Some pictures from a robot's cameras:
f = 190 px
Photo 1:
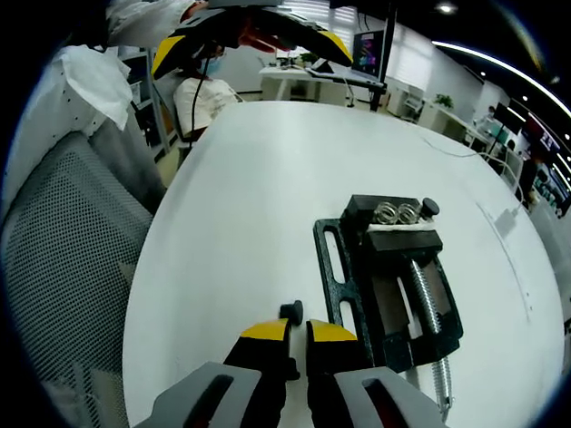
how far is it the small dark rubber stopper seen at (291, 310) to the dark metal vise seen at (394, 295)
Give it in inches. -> Roughly 3.0 in
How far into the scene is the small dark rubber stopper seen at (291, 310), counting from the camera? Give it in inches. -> Roughly 4.9 in
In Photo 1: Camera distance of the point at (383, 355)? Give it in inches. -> Roughly 3.5 in
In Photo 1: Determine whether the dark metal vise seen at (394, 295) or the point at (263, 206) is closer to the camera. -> The dark metal vise seen at (394, 295)
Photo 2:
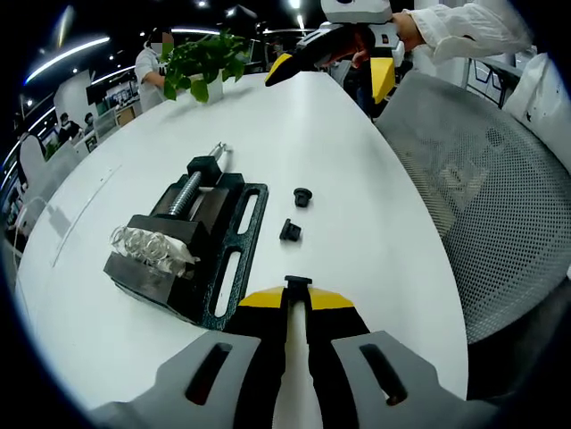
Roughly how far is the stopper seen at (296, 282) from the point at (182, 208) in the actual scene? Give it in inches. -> Roughly 4.4 in
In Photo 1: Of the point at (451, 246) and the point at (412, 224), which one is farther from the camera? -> The point at (451, 246)
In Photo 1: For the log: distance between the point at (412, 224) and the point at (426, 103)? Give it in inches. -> Roughly 159.2 in
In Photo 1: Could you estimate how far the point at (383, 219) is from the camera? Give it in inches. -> Roughly 5.4 in
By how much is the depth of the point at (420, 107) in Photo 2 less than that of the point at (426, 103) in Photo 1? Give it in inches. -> 87.2 in
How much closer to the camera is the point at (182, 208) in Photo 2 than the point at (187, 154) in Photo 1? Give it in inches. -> 22.8 in
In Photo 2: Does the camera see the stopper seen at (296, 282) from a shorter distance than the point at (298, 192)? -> Yes
